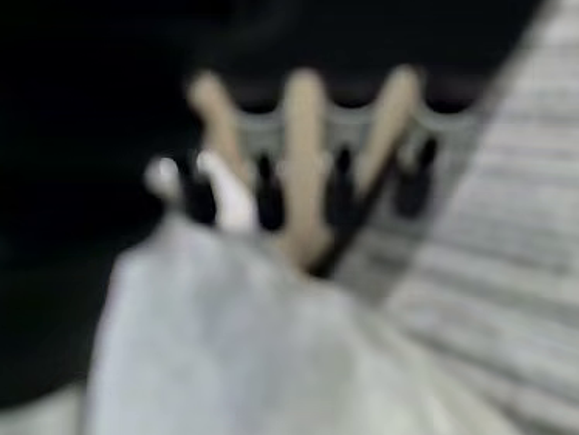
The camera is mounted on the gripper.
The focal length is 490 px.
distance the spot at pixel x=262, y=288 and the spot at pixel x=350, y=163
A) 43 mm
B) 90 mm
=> A) 43 mm
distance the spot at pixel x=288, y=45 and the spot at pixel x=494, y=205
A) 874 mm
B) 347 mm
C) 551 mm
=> B) 347 mm
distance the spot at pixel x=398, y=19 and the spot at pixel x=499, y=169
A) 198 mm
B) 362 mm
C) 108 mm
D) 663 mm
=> B) 362 mm
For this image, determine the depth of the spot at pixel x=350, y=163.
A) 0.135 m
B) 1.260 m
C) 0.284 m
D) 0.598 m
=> A) 0.135 m
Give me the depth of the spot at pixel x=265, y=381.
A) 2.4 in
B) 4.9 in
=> B) 4.9 in
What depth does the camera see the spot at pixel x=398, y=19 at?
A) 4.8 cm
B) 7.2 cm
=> B) 7.2 cm
